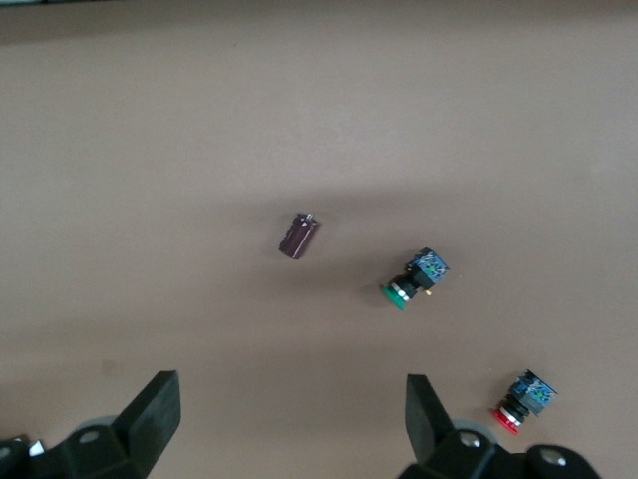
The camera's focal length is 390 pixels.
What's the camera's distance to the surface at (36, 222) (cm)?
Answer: 49.2 cm
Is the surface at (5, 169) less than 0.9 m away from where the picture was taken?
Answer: yes
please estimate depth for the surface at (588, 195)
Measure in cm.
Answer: 46.8 cm
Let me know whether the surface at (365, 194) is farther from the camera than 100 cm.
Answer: no
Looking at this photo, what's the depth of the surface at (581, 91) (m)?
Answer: 0.448 m
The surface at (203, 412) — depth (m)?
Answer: 0.532 m
